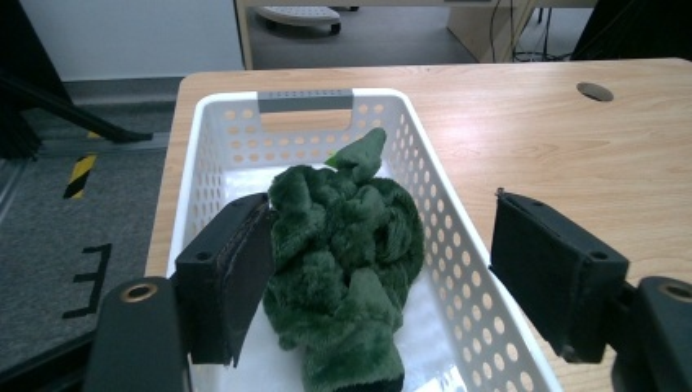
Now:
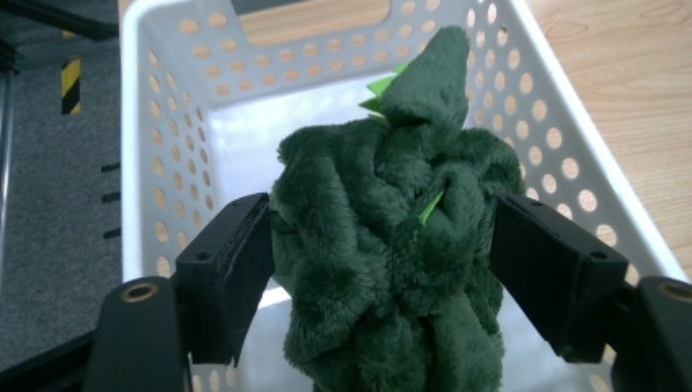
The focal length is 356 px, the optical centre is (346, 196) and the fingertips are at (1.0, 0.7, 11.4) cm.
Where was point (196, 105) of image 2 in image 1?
[219, 164]
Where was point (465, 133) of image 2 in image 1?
[380, 178]
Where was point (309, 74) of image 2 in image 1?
[296, 156]
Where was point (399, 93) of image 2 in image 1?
[344, 152]
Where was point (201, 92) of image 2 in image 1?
[224, 157]
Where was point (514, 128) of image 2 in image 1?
[423, 204]
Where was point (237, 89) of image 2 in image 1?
[247, 158]
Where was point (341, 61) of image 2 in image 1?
[318, 151]
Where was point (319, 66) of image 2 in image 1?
[303, 151]
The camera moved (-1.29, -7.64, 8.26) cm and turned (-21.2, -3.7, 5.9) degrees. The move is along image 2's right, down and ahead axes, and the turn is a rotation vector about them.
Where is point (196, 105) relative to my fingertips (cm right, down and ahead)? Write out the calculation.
In image 1: (219, 164)
Lens distortion: small
Without the rotation = (219, 164) rotated by (21.2, 3.7, -5.9) degrees = (223, 36)
Parallax in y = 36 − 105 = -69 px
Pixels from centre = 36 − 196 = -160 px
Depth = (focal length × move down − pixels from centre × move ahead) ÷ parallax = (356 × (-7.64) − (-160) × 8.26) ÷ (-69) = (-2719.84 − (-1321.6)) ÷ (-69) = -1398.24 ÷ (-69) = 20.3 cm
Right of the camera = (x − centre x) × depth ÷ focal length = (196 − 346) × 20.3 ÷ 356 = -8.6 cm
Down from the camera = (y − centre y) × depth ÷ focal length = (105 − 196) × 20.3 ÷ 356 = -5.2 cm
From the fingertips = (right, down, depth) − fingertips = (-8.6, -5.2, 20.3) − (1.0, 0.7, 11.4) = (-9.6, -5.9, 8.9) cm
Between the fingers? no
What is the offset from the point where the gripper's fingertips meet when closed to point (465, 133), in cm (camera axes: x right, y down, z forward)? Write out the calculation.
In image 1: (380, 178)
Lens distortion: small
Without the rotation = (380, 178) rotated by (21.2, 3.7, -5.9) degrees = (398, 31)
Parallax in y = 31 − 133 = -102 px
Pixels from centre = 31 − 196 = -165 px
Depth = (focal length × move down − pixels from centre × move ahead) ÷ parallax = (356 × (-7.64) − (-165) × 8.26) ÷ (-102) = (-2719.84 − (-1362.9)) ÷ (-102) = -1356.94 ÷ (-102) = 13.3 cm
Right of the camera = (x − centre x) × depth ÷ focal length = (465 − 346) × 13.3 ÷ 356 = 4.4 cm
Down from the camera = (y − centre y) × depth ÷ focal length = (133 − 196) × 13.3 ÷ 356 = -2.4 cm
From the fingertips = (right, down, depth) − fingertips = (4.4, -2.4, 13.3) − (1.0, 0.7, 11.4) = (3.4, -3.1, 1.9) cm
Between the fingers? no
